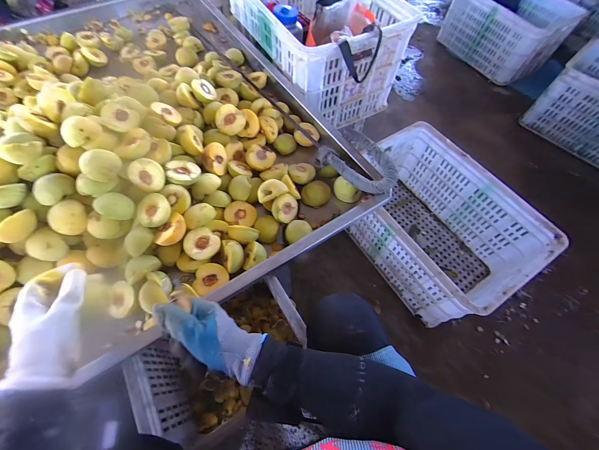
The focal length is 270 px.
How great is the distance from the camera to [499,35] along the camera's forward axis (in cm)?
139.7

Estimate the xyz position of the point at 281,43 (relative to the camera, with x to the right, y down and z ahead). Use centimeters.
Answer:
(-4.8, -47.3, 69.6)

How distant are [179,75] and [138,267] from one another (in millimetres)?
476

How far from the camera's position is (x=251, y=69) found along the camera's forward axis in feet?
2.62

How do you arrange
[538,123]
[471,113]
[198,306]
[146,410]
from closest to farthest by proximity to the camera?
[198,306]
[146,410]
[471,113]
[538,123]

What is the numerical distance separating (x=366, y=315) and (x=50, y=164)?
0.58 m

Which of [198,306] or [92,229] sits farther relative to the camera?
[92,229]

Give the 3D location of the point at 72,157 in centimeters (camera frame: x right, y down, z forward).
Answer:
(-39.1, -11.6, 45.9)

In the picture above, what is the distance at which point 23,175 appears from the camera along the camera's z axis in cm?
43.3

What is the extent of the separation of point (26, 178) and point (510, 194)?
1121mm

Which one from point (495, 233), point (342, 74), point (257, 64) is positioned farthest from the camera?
point (495, 233)

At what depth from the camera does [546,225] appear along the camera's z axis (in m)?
0.76

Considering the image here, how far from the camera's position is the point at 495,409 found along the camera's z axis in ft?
2.40

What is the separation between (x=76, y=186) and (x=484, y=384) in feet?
3.57

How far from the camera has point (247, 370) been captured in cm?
32.1

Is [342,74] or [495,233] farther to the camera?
[495,233]

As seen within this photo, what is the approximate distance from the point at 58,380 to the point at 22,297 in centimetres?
11.5

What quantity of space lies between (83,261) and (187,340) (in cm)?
29.8

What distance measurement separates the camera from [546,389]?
0.74m

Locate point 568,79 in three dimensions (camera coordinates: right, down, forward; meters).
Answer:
(1.164, -0.628, 1.155)

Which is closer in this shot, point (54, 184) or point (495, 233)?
point (54, 184)

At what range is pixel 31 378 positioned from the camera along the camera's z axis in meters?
0.28

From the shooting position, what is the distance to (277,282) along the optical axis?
2.054ft
